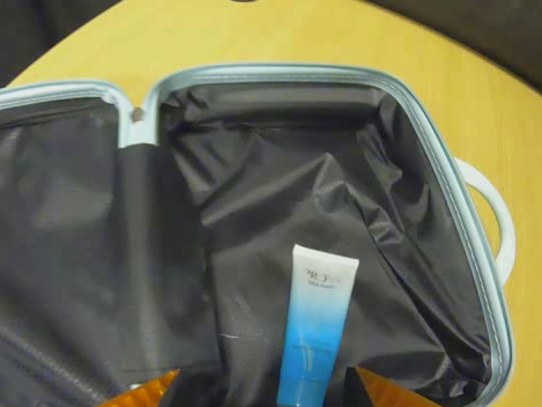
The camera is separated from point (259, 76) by 274 millimetres.
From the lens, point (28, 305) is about 175 millimetres away.
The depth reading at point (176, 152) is 293 millimetres.
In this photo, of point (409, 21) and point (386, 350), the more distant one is point (409, 21).
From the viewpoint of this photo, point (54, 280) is 188 millimetres away.
